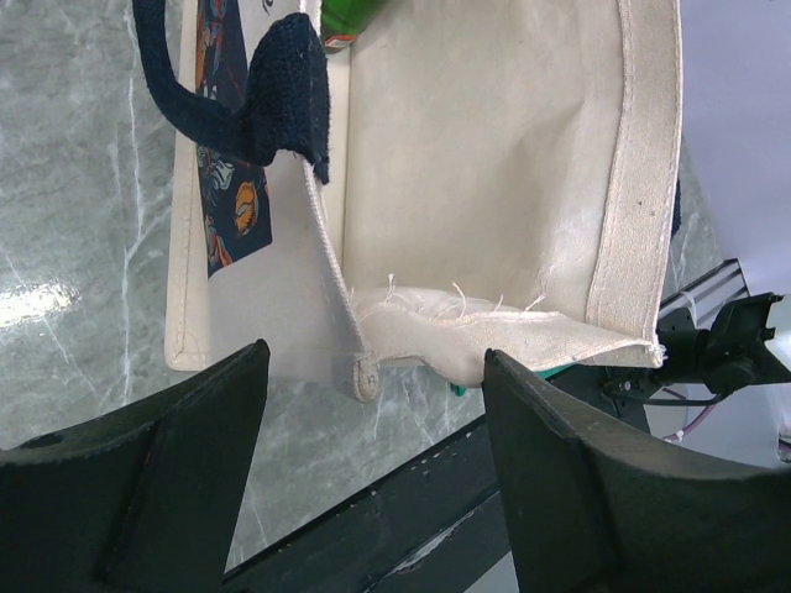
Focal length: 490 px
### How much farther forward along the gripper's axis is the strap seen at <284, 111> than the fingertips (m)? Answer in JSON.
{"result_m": 0.032}

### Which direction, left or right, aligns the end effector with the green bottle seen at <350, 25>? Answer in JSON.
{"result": "left"}

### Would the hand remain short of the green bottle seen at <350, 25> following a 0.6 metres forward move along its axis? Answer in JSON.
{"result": false}

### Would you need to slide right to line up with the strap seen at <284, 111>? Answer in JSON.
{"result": false}

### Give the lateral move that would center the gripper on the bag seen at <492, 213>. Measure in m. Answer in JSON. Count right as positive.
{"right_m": 0.062}

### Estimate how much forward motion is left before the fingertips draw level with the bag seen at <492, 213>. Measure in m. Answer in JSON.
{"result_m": 0.143}

